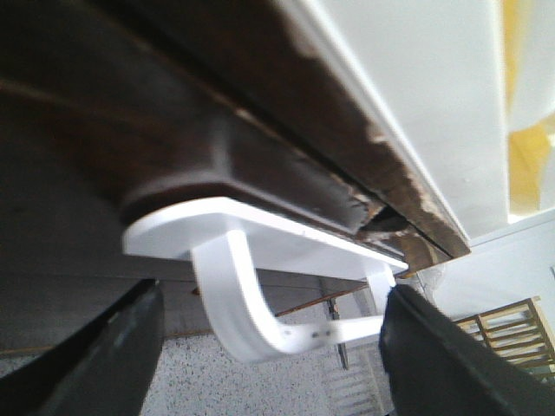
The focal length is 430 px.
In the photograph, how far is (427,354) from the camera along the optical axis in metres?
0.089

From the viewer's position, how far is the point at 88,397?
0.224 feet

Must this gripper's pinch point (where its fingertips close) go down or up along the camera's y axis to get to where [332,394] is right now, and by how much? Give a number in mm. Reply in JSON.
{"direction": "down", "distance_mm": 214}

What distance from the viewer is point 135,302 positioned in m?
0.096

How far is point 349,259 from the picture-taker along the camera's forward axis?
0.591 feet

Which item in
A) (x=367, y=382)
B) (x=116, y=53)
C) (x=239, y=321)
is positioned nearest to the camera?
(x=116, y=53)

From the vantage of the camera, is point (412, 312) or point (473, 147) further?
point (473, 147)

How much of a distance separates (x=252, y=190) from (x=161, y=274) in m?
0.060

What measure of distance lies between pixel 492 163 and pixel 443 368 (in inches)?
3.65

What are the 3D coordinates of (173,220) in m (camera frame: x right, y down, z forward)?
(-0.022, 0.006, 0.091)

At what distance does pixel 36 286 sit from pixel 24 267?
0.055ft

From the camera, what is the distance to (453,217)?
0.206 metres

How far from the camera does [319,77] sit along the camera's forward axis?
6.7 centimetres

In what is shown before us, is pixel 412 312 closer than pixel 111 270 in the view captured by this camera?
Yes

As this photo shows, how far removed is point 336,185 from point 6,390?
0.079 meters

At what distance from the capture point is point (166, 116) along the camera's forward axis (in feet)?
0.212

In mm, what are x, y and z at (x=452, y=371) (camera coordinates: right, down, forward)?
(32, 33, 79)

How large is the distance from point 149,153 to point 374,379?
0.694m

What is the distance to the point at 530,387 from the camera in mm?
70

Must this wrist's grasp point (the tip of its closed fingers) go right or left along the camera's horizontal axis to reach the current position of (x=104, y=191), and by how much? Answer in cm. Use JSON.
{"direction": "left", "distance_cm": 3.2}

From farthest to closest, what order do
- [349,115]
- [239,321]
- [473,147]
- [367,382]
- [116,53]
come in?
[367,382] > [473,147] > [239,321] > [349,115] > [116,53]

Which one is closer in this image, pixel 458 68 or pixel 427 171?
pixel 458 68

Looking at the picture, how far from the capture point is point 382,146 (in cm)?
9.8

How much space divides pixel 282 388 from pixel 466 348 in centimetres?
38.1

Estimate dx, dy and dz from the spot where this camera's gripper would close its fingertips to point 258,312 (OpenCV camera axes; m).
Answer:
(-0.004, -0.003, -0.012)

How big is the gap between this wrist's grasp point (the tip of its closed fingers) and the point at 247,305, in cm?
1.7

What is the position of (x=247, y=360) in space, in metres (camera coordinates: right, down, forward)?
(-0.008, 0.042, 0.107)
